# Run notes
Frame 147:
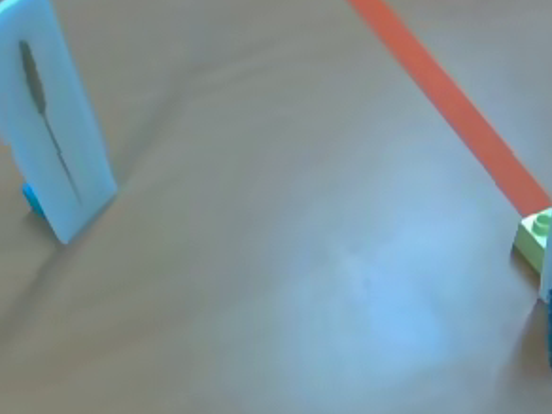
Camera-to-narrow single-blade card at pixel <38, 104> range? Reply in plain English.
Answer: The narrow single-blade card at pixel <38, 104> sits about 0.340 m away.
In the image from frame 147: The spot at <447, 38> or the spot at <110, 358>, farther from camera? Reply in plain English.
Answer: The spot at <447, 38>, it's more distant.
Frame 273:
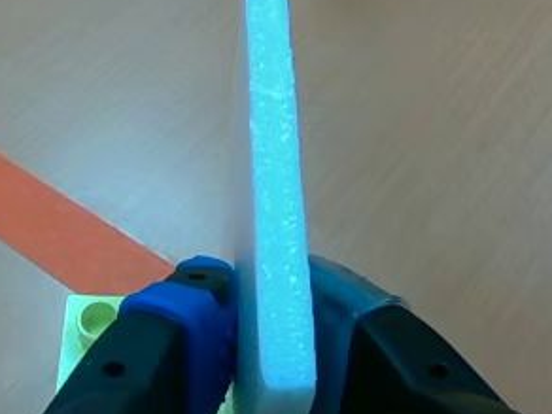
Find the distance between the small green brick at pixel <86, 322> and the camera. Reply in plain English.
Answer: Roughly 0.158 m.
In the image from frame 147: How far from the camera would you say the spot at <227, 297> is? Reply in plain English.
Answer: Roughly 0.384 m from the viewpoint.
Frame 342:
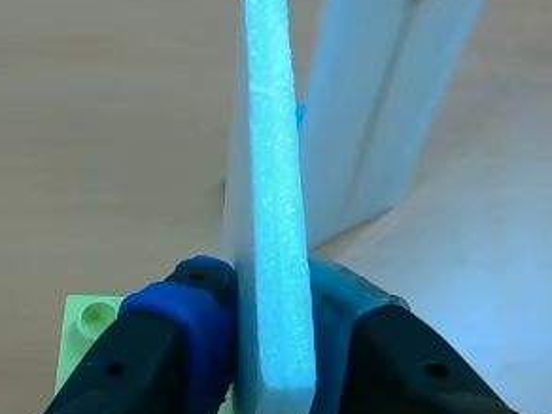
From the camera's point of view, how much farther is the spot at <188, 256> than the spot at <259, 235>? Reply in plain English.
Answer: That's about 0.125 m.
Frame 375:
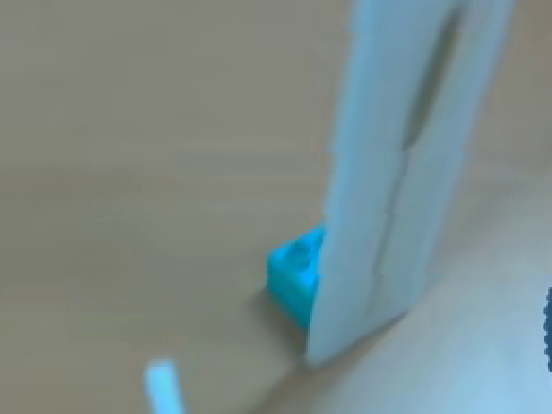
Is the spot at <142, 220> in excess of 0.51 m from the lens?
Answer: nope
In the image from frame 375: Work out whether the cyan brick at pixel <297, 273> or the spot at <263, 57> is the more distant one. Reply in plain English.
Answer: The spot at <263, 57>, I'd say.
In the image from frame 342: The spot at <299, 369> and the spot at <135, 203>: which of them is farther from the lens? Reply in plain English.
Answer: The spot at <135, 203> is deeper.
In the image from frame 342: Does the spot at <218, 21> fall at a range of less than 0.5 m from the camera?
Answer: yep
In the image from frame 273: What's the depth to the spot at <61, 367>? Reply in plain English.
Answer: Close to 0.153 m.
